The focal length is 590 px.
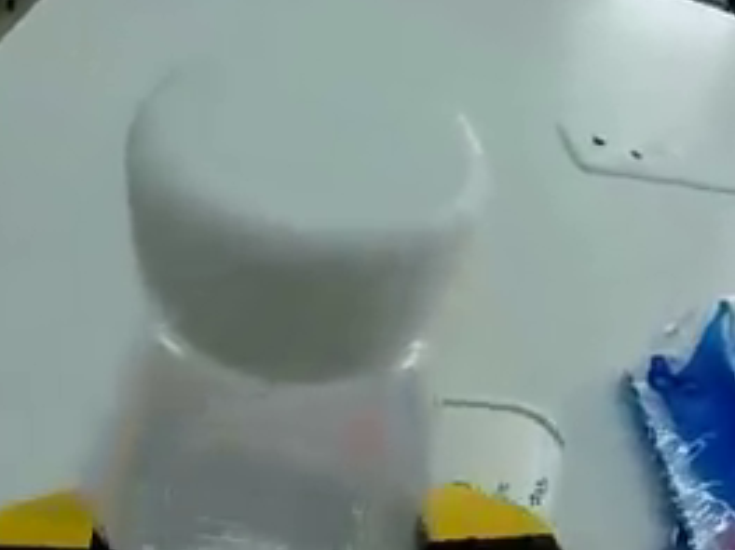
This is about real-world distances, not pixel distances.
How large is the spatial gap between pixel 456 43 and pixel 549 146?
16.1 cm

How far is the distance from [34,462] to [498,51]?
0.481m

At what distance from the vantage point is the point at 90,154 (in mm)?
307

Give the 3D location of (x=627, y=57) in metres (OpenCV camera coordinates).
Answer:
(0.291, -0.225, 0.566)

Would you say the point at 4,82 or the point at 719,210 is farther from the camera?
the point at 719,210

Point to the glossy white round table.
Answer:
(272, 43)

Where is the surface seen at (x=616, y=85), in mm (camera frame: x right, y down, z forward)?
(241, -171, 502)

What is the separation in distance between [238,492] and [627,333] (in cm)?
26.4

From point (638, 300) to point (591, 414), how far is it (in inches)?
3.50

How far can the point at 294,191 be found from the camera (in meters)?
0.051

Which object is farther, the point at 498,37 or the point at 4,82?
the point at 498,37

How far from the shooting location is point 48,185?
284 mm

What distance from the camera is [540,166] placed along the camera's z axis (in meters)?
0.377

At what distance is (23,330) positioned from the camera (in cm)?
22.0

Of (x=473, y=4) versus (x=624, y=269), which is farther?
(x=473, y=4)

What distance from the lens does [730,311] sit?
0.245 metres

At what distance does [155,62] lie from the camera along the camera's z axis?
39.3 cm

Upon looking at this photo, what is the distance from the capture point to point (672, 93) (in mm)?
524
